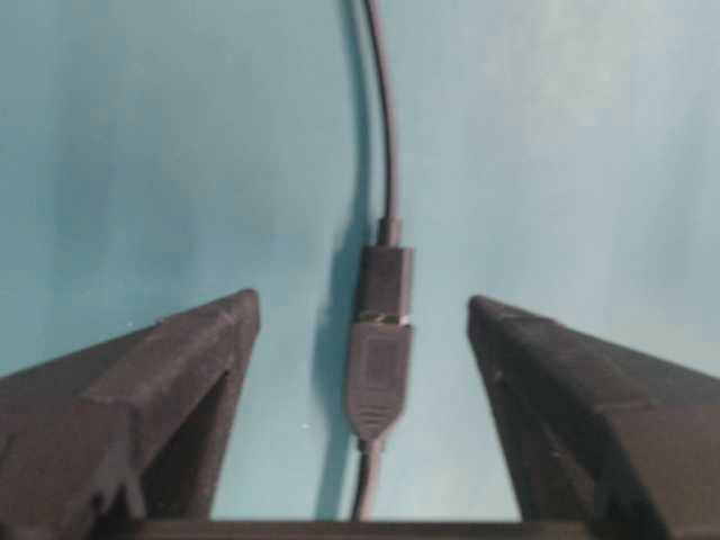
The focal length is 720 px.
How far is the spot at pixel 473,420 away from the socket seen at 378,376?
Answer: 0.042 m
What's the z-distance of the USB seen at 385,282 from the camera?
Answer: 0.193 m
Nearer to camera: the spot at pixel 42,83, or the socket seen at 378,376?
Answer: The spot at pixel 42,83
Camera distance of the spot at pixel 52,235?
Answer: 0.169 m
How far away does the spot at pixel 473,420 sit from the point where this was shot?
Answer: 0.219 m
